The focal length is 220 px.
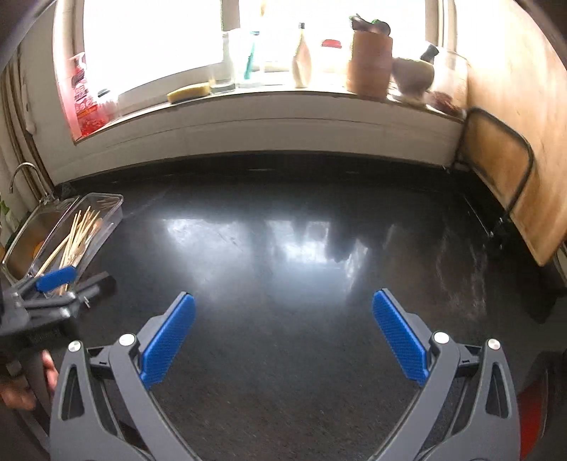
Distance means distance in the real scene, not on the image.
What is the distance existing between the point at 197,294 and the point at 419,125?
529 millimetres

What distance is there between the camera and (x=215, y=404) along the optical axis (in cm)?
16.7

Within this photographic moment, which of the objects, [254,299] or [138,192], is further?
[138,192]

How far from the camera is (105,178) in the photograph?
49.6 cm

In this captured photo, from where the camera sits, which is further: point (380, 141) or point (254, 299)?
point (380, 141)

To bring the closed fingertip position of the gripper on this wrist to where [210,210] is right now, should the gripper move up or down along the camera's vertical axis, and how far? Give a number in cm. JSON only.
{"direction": "up", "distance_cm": 7.9}

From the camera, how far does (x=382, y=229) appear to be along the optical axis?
0.336 m

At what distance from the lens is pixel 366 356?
0.664 feet

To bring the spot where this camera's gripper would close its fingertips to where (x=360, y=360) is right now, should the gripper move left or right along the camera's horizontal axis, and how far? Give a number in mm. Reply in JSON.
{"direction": "right", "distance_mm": 82}

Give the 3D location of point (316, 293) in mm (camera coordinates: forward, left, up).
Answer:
(264, -40, -75)

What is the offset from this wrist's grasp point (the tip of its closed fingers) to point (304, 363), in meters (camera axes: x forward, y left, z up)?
(0.073, -0.020, -0.103)

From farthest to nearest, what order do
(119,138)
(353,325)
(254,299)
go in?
(119,138)
(254,299)
(353,325)

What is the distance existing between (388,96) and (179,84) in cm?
48.9

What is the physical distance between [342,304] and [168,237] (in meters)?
0.294

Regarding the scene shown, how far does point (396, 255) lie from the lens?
0.297 m

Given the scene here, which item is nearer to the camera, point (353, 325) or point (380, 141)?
point (353, 325)

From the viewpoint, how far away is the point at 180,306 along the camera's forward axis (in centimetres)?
9.4

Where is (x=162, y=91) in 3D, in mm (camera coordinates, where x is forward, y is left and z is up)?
(406, 317, 365)

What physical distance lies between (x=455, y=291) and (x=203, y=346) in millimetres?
353

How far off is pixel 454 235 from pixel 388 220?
145 millimetres

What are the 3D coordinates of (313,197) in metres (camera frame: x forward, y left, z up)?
(0.398, -0.052, 0.066)

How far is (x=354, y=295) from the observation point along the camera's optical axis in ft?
0.848

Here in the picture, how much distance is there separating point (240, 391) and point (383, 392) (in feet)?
0.500

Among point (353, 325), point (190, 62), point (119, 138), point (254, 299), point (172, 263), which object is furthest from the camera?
point (119, 138)

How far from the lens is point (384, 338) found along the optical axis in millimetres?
214

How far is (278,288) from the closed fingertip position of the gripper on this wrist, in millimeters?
145

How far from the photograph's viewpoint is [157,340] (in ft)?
0.223
